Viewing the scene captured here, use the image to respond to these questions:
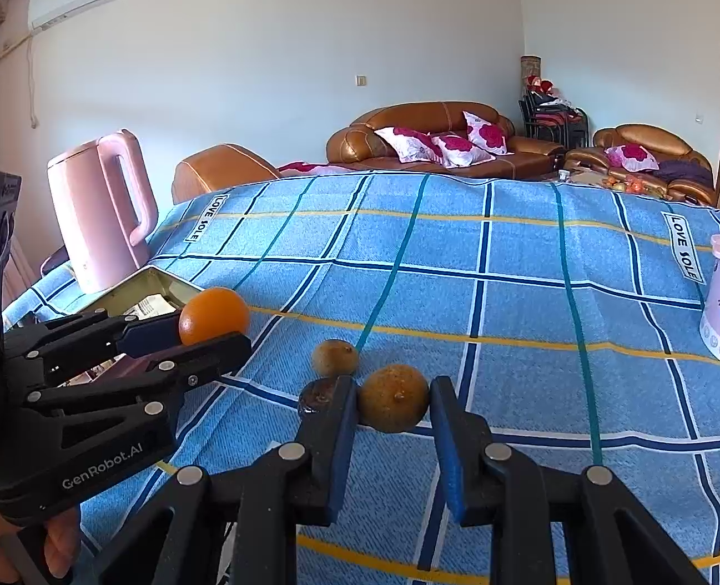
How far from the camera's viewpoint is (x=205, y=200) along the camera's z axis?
0.494 m

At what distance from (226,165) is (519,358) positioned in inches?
49.81

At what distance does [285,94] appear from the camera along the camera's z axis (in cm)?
213.8

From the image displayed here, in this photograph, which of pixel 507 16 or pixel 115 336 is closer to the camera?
pixel 115 336

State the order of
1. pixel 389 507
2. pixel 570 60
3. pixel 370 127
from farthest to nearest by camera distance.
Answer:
pixel 570 60, pixel 370 127, pixel 389 507

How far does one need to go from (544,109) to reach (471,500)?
158.10 inches

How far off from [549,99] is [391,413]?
158.51 inches

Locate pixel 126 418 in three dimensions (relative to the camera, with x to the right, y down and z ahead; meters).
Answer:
(-0.076, 0.039, 0.085)

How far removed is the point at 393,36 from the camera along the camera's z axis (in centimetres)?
234.2

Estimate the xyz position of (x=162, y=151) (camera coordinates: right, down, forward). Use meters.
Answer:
(-1.324, -0.925, 1.838)

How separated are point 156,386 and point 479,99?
3.877 metres

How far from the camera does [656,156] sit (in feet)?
6.812

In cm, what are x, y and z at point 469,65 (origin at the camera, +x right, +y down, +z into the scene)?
(108.5, -238.5, 283.9)

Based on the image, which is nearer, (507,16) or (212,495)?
(212,495)

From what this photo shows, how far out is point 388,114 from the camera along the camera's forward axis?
2.434 meters

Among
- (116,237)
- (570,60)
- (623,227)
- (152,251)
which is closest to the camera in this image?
(623,227)

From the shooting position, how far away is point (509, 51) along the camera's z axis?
3009 millimetres

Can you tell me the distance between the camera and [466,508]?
0.058 m

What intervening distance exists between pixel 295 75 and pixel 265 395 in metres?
2.564

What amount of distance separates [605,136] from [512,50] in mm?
1563

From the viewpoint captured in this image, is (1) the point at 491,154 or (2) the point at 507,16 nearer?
(1) the point at 491,154

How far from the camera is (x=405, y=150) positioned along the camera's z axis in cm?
213.3

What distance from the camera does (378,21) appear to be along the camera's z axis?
220.8 cm
